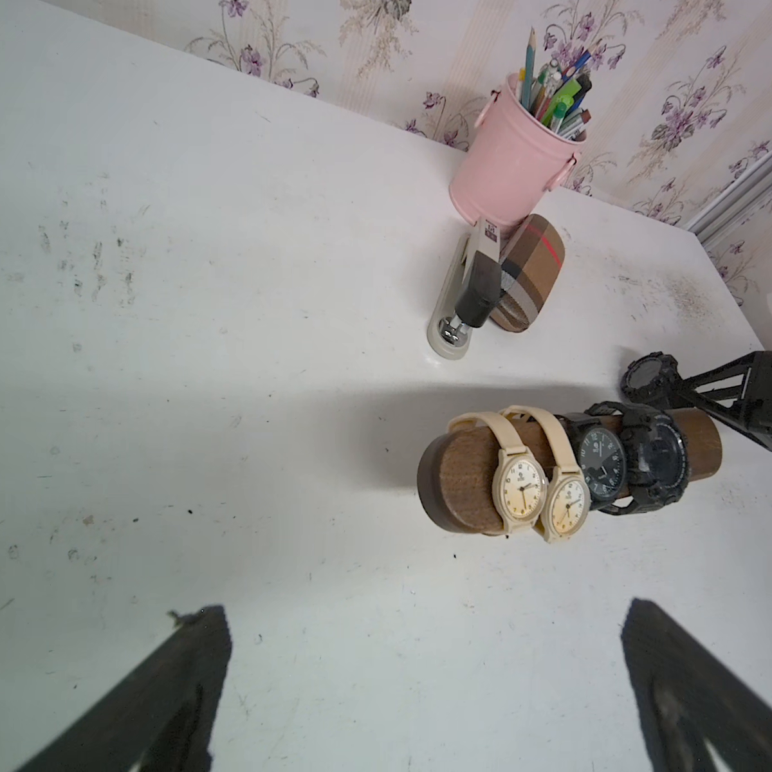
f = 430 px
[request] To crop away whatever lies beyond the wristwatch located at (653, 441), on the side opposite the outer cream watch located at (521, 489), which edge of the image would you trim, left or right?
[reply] right
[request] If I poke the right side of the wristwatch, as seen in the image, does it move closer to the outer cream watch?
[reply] yes
